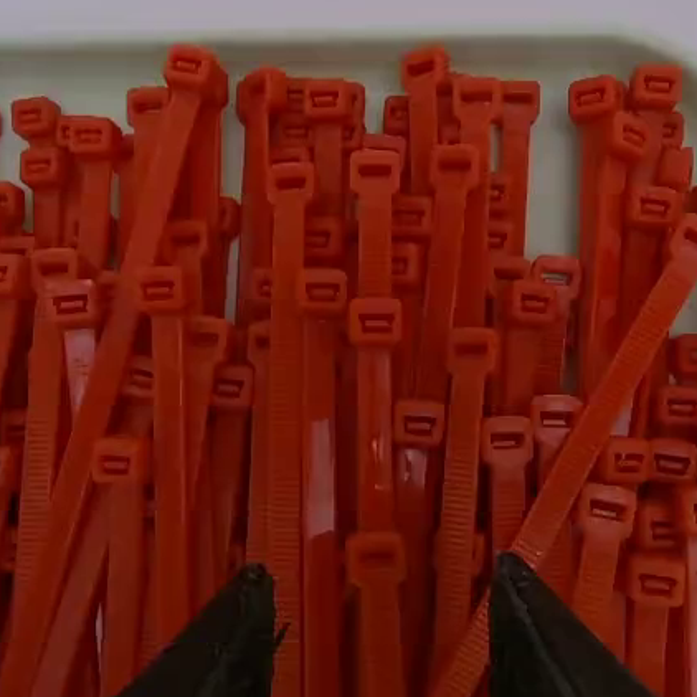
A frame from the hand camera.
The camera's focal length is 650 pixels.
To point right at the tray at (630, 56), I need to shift 5 cm right and 7 cm up.
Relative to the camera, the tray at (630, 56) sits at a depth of 13 cm.
